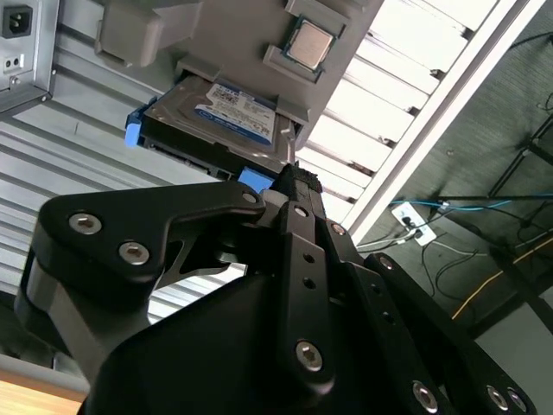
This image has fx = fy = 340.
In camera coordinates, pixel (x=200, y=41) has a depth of 31.8 cm.
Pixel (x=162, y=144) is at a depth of 21.5 cm.
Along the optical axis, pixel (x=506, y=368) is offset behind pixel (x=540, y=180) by 26.6 cm.
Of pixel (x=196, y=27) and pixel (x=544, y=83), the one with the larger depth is pixel (x=544, y=83).
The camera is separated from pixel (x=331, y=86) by 33.5 cm.
